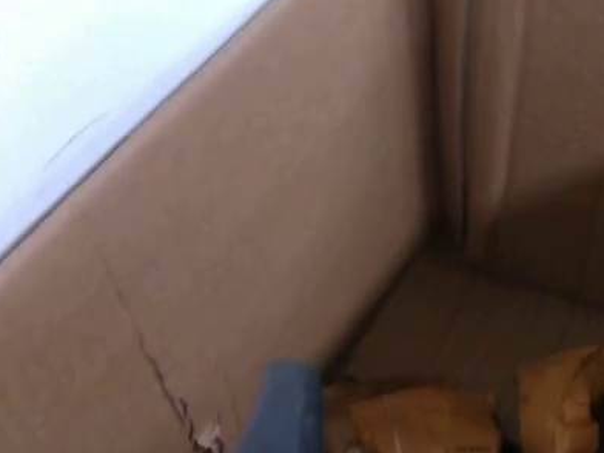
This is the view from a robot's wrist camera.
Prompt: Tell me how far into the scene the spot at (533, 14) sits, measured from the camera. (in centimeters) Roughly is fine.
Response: 40

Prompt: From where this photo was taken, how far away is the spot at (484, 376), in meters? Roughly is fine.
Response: 0.47

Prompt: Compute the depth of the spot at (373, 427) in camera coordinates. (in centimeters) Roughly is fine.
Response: 42

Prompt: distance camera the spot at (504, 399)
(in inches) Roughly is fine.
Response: 18

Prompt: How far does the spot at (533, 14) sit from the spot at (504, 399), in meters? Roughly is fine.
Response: 0.19

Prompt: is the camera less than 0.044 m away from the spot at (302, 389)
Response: Nope

